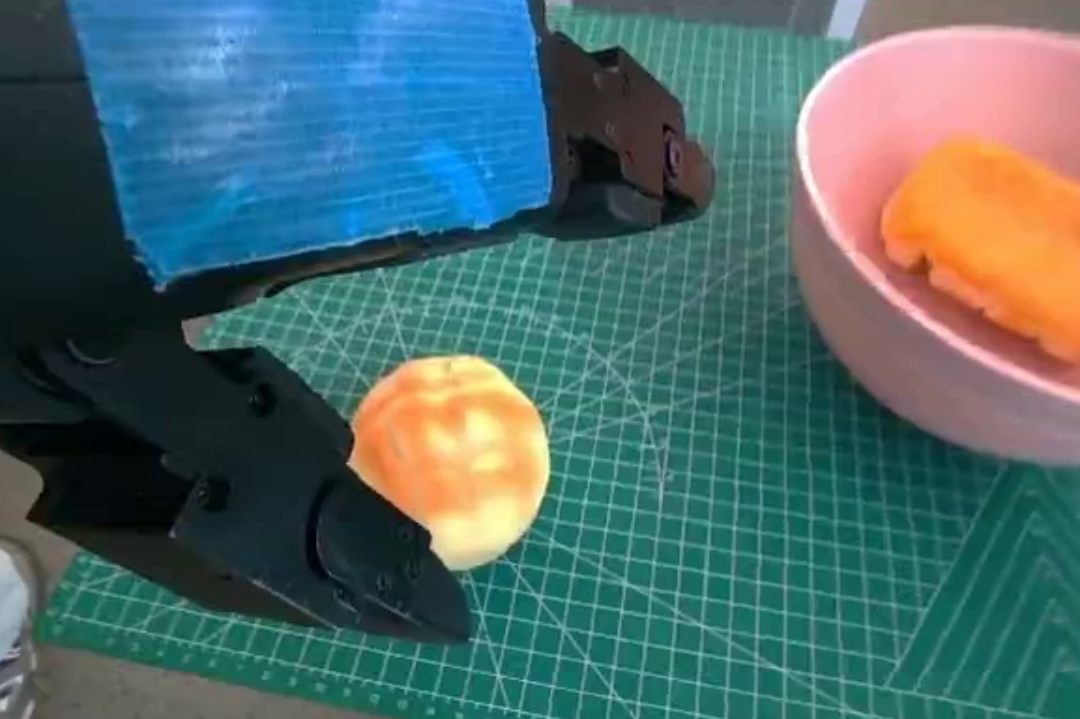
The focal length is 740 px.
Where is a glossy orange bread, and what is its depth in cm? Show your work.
Pixel: (1011, 238)
Edges: (986, 315), (1064, 178)
Span in pixels = sqrt((1064 - 986)^2 + (315 - 178)^2) = 158 px
Physical span: about 6.4 cm
Distance = focal length * physical span / span in pixels = 740 * 6.4 / 158 = 30.0 cm
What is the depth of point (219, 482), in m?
0.078
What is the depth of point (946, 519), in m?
0.282
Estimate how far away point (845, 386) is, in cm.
31.7
